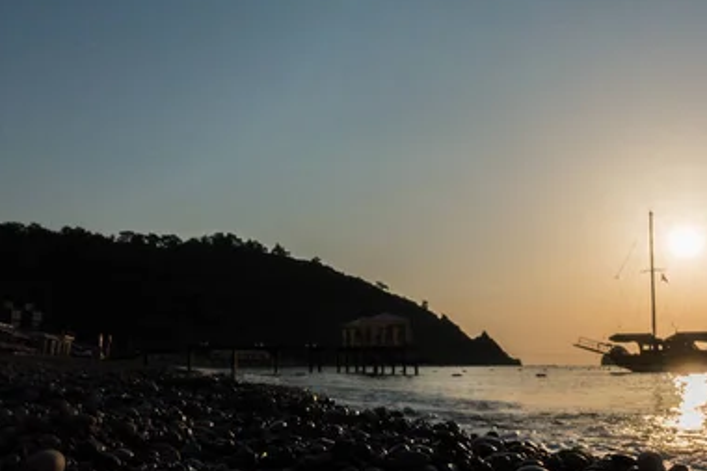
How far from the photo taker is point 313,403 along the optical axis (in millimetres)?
18520

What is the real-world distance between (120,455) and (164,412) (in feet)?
15.2

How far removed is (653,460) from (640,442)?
7.02m

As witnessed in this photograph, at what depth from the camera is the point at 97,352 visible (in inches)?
2202

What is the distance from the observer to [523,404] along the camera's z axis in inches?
1090

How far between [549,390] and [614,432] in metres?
28.8

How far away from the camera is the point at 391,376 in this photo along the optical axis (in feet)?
231

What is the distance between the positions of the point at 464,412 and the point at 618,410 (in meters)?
5.63

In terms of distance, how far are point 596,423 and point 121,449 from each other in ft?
46.1

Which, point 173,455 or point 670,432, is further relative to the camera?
point 670,432

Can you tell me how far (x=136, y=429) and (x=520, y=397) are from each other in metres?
26.9

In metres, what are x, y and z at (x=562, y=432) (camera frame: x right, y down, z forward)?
(4.31, 4.06, 16.44)

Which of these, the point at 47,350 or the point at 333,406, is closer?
the point at 333,406

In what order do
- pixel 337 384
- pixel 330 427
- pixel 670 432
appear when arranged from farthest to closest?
1. pixel 337 384
2. pixel 670 432
3. pixel 330 427

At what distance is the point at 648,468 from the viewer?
8.30m

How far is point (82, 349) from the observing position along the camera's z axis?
193 feet

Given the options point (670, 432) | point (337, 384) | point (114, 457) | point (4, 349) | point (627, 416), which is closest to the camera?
point (114, 457)

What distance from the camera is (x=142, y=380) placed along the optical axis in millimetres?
21743

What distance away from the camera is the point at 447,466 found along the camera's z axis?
7.56 metres

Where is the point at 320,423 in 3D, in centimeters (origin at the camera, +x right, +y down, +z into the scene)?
(-49, 291, 1258)

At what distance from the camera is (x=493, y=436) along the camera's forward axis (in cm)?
1199

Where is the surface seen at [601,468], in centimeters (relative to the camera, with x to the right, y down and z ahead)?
(262, 245, 840)

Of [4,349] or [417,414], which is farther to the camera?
[4,349]
